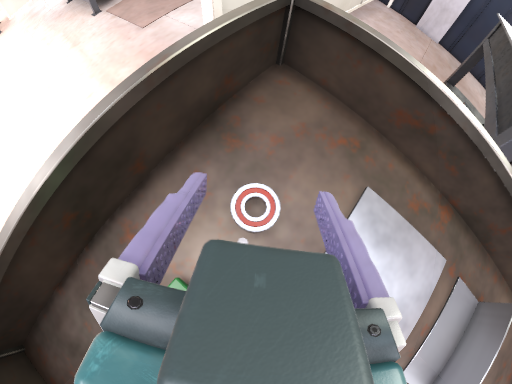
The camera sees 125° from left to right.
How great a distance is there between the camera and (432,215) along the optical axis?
12.30 inches

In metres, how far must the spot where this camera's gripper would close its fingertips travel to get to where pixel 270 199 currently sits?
0.122

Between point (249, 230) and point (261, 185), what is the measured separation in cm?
5.8

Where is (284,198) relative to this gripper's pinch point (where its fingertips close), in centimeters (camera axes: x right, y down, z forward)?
(3.3, 0.8, 13.8)

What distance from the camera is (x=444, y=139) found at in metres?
0.252

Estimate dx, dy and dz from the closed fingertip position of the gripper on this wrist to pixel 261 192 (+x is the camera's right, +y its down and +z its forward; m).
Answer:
(0.003, 0.000, 0.123)

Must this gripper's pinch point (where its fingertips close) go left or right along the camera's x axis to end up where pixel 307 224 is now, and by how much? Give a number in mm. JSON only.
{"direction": "right", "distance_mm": 63}

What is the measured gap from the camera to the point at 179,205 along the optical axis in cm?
12.0

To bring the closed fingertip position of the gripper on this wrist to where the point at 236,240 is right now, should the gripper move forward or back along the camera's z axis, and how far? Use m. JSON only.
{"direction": "forward", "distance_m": 0.119}

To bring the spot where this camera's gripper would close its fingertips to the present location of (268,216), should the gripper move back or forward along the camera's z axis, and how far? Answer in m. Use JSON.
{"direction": "forward", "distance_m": 0.115}

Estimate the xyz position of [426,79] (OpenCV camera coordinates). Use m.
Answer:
(0.206, -0.136, 0.207)

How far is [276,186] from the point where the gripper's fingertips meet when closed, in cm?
14.4

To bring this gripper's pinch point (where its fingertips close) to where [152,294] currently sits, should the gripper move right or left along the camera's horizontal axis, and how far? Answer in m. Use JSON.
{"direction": "left", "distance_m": 0.033}

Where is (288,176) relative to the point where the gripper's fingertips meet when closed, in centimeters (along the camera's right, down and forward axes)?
(4.0, -2.1, 14.7)

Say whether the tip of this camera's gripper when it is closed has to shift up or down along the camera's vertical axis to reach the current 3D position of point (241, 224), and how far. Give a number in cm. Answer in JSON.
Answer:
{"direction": "down", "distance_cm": 3.9}

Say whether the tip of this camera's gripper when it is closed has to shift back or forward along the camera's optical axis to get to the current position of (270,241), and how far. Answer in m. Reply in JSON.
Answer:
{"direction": "forward", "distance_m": 0.121}

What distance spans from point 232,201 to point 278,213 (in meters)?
0.058

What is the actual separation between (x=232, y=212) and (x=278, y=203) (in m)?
0.058

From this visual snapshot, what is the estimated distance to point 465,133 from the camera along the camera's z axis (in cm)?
21.6

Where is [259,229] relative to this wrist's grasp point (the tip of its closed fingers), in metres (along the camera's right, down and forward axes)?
(0.000, 0.045, 0.109)
